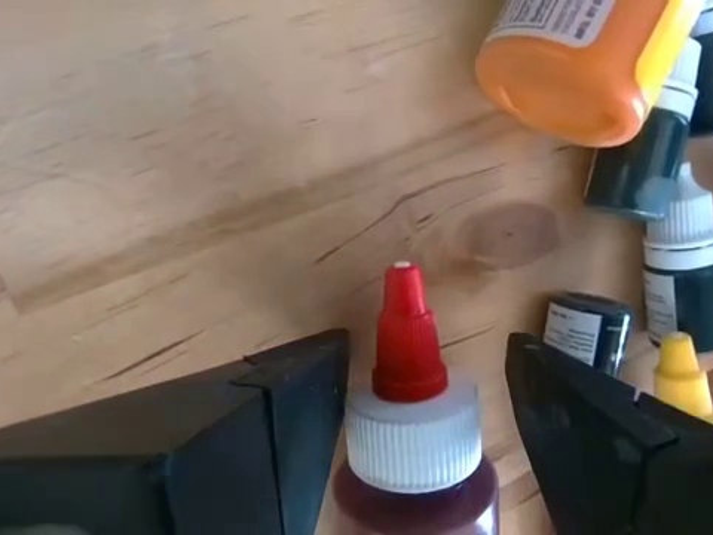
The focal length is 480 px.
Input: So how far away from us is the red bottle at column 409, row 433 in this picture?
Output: Close to 8.2 cm.
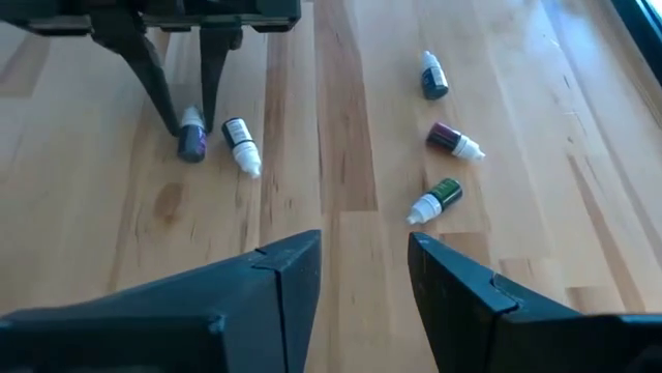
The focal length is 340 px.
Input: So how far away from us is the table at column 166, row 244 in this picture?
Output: Close to 22.8 cm.
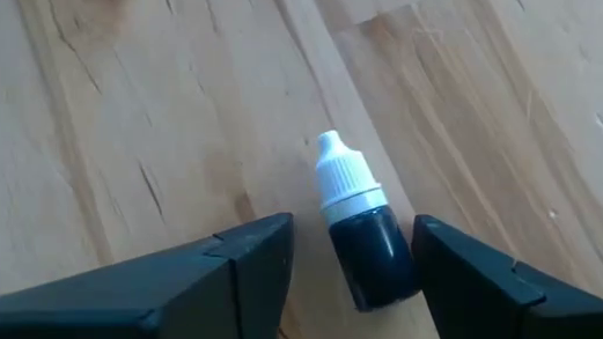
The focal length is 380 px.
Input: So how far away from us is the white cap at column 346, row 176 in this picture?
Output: Close to 9.3 cm.
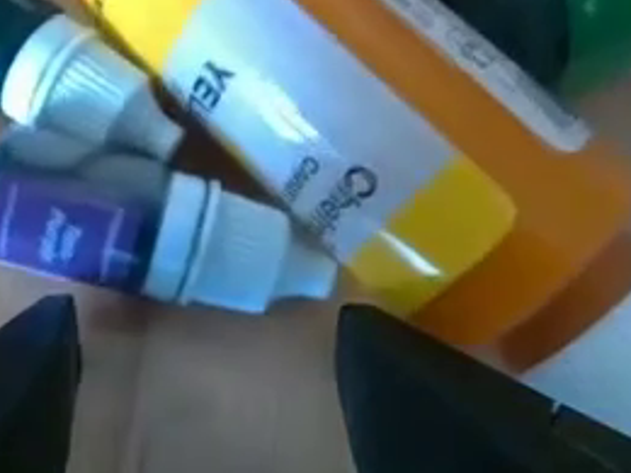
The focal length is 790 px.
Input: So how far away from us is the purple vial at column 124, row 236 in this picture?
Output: Close to 9.8 cm.
